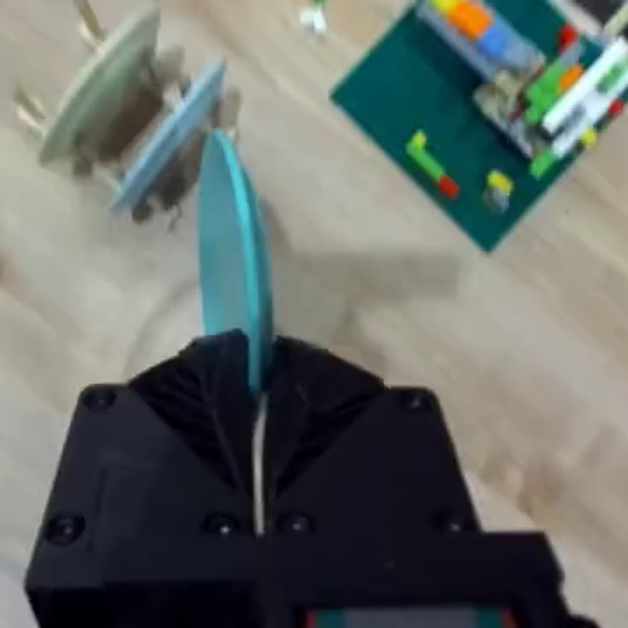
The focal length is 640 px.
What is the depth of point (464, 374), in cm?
46.2
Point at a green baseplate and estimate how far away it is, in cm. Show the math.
Pixel: (405, 93)
Opposite edges: (368, 52), (532, 203)
Size in the image = sqrt((532 - 368)^2 + (203 - 52)^2) = 223 px
True size ≈ 16.0 cm
Depth = focal length * true size / size in the image = 640 * 16.0 / 223 = 45.9 cm
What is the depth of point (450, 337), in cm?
46.1
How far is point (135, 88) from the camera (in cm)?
44.6
